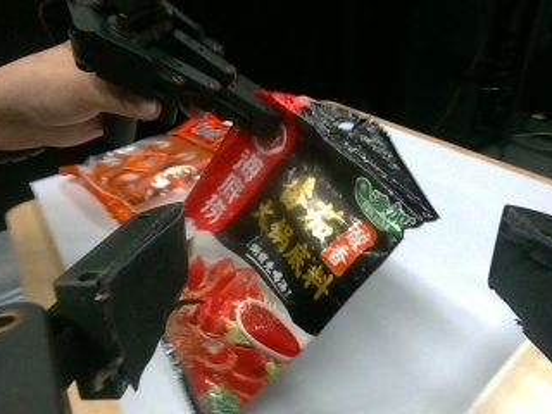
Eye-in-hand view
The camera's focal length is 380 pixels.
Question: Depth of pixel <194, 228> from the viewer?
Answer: About 0.286 m.

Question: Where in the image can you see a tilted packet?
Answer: <307, 226>

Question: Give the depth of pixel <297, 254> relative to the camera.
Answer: About 0.227 m.

